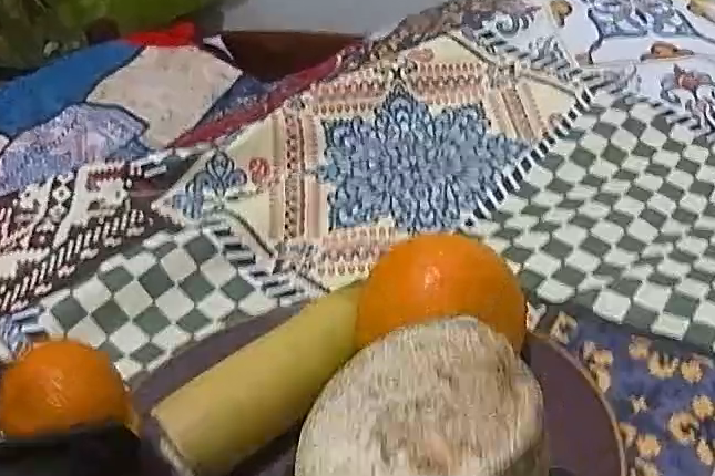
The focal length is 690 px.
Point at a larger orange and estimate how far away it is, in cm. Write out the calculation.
Position in the image: (432, 276)
Endpoints: (362, 289), (522, 293)
Size in pixels = √((522 − 362)² + (293 − 289)²) = 160 px
Physical size ≈ 6.0 cm
Depth = focal length × physical size / size in pixels = 690 × 6.0 / 160 = 25.9 cm
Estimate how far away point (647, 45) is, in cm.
45.6
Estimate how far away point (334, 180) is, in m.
0.391
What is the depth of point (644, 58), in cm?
44.8
